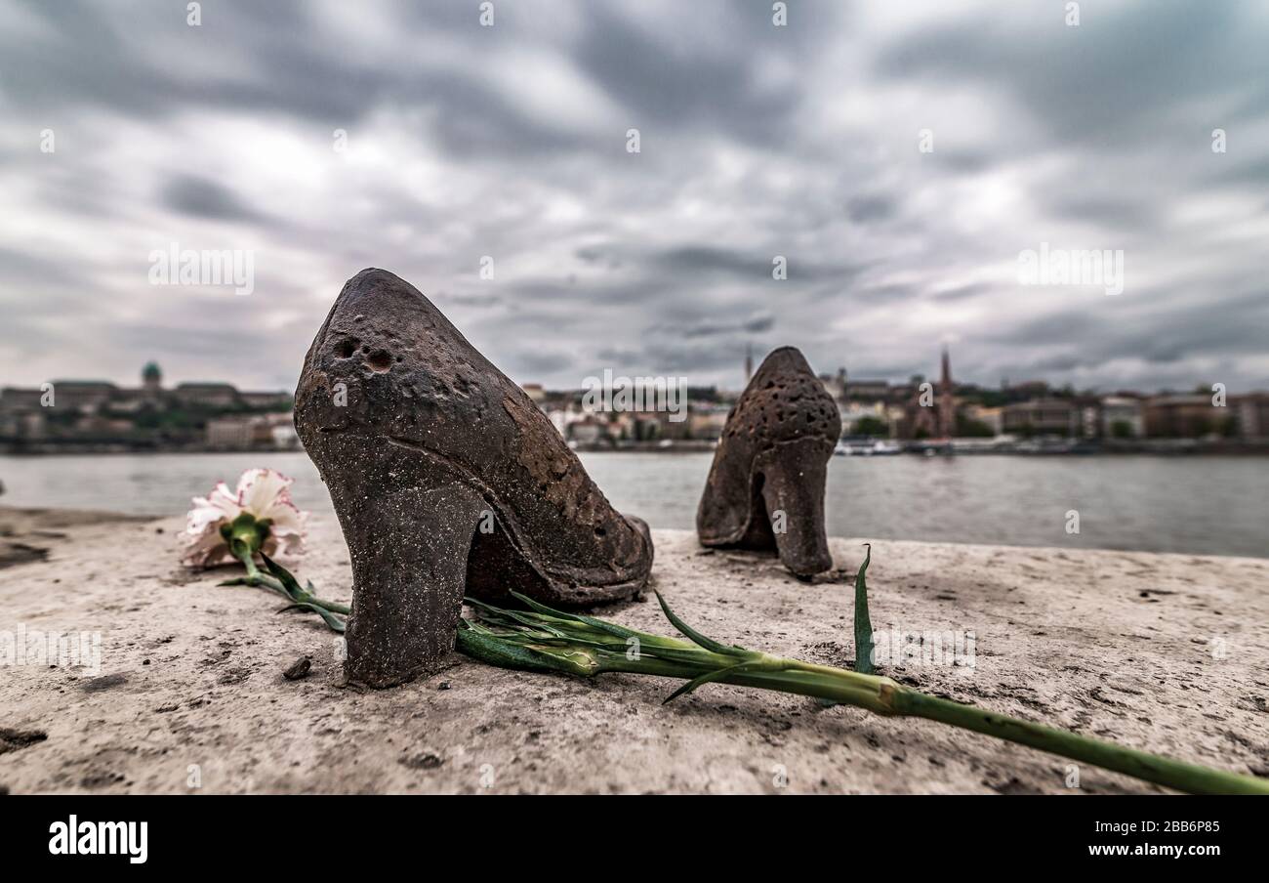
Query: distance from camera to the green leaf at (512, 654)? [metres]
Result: 0.238 metres
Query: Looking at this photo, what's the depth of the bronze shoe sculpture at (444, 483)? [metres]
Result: 0.246 metres
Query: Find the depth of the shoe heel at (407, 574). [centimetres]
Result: 23.6 centimetres
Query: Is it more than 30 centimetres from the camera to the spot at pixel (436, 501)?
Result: nope
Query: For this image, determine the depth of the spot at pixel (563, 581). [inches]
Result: 12.1 inches
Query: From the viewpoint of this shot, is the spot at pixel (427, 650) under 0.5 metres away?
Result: yep
